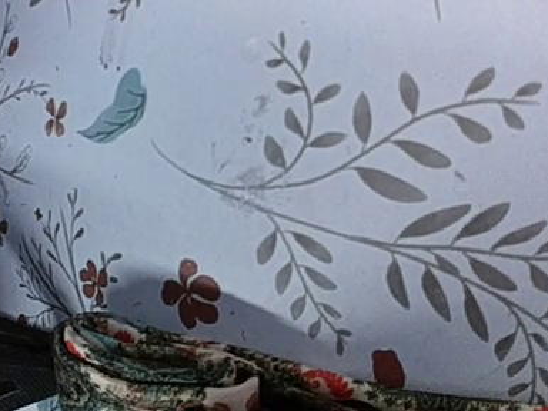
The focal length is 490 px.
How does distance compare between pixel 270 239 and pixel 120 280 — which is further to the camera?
pixel 120 280

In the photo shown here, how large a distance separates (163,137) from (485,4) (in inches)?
2.93

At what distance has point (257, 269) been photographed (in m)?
0.100

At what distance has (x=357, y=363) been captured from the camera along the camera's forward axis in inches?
3.55

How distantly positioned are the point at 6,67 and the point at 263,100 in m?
0.107

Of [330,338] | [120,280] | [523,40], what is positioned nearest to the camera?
[523,40]

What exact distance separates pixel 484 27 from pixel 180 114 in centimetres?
6.7

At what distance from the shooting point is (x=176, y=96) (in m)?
0.107

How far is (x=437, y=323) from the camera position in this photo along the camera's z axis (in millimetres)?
82

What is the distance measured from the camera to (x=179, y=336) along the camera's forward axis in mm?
110

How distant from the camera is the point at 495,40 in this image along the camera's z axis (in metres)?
0.072

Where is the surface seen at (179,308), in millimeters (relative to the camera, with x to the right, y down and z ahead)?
(-22, 25, 112)

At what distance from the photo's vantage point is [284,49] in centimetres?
9.2

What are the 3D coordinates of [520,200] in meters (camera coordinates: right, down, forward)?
(0.040, 0.000, 0.073)

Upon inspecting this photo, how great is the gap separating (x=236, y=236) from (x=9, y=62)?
4.24 inches

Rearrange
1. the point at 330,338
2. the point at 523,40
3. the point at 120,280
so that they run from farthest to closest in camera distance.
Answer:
1. the point at 120,280
2. the point at 330,338
3. the point at 523,40

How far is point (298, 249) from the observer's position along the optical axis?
0.310 ft

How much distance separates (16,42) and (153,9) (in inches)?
2.65

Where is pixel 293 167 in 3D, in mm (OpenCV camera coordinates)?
(4, -7, 94)

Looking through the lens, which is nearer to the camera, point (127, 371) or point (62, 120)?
point (127, 371)

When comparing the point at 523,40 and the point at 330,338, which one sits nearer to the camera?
the point at 523,40

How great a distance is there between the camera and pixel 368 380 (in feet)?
0.293

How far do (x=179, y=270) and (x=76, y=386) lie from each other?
0.119ft
